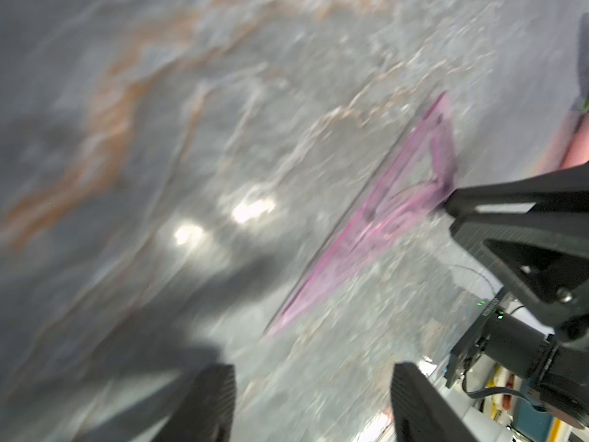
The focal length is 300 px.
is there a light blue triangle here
No
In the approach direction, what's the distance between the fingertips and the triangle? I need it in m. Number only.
0.05
